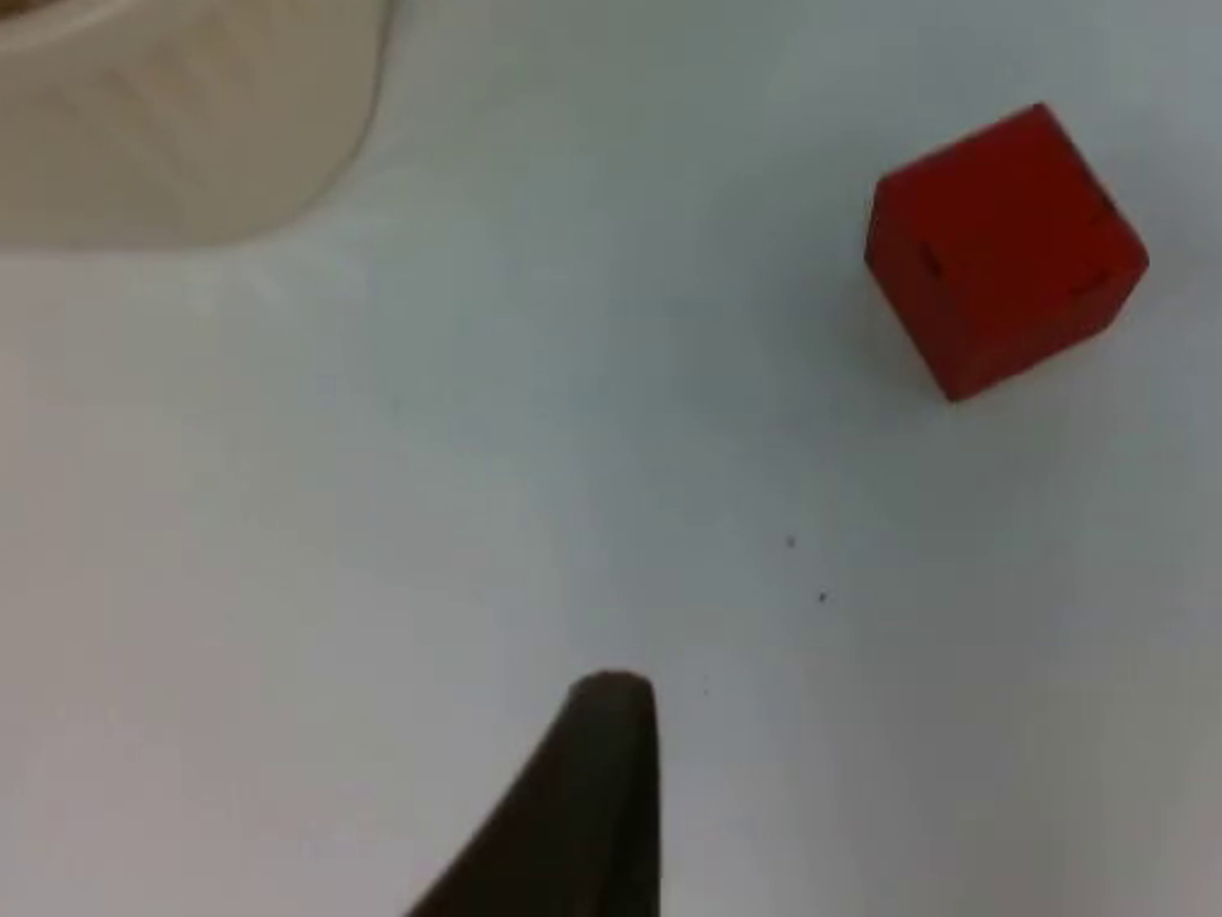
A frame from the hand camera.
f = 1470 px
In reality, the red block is 7 cm wide.
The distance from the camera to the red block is 36 cm.
